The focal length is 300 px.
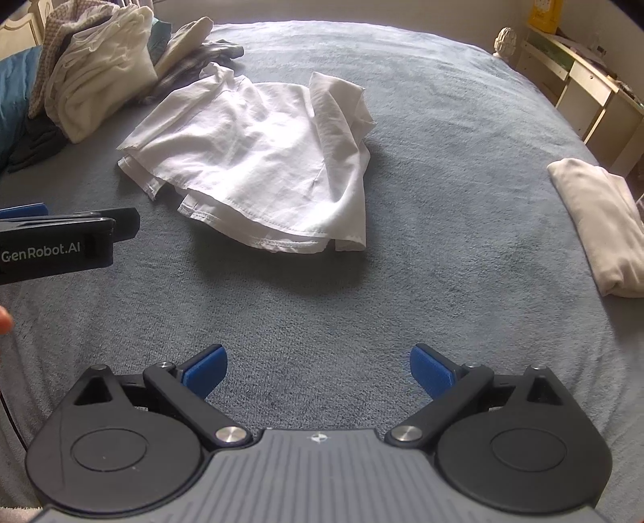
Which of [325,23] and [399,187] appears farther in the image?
[325,23]

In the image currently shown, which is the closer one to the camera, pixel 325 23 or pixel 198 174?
pixel 198 174

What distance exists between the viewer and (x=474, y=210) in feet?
1.06

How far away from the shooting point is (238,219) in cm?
27.3

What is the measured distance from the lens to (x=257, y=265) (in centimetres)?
28.0

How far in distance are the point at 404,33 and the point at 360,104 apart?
0.66 metres

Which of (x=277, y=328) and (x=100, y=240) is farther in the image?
(x=277, y=328)

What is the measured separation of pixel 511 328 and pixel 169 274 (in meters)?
0.35

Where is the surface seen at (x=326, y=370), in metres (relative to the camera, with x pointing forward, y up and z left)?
(0.236, -0.075, -0.004)

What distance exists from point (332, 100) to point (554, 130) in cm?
57.9

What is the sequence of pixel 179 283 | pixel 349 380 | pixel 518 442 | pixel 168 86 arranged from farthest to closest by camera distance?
pixel 168 86, pixel 179 283, pixel 349 380, pixel 518 442

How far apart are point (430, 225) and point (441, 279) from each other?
0.07 metres

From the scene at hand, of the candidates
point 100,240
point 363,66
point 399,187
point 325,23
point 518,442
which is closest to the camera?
point 518,442

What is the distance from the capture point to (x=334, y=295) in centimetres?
26.8

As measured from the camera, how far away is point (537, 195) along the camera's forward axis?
1.142 feet

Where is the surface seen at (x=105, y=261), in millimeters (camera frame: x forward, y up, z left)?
(92, 6, 82)

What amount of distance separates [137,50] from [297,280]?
22.61 inches

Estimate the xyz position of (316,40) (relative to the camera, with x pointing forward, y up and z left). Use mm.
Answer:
(612, 627, 15)

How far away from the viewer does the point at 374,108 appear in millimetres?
421

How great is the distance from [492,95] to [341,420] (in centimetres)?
70.3

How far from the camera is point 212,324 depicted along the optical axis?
25.1 centimetres

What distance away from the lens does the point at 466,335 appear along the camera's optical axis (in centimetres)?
25.1

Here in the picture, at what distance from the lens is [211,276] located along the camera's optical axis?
273 mm
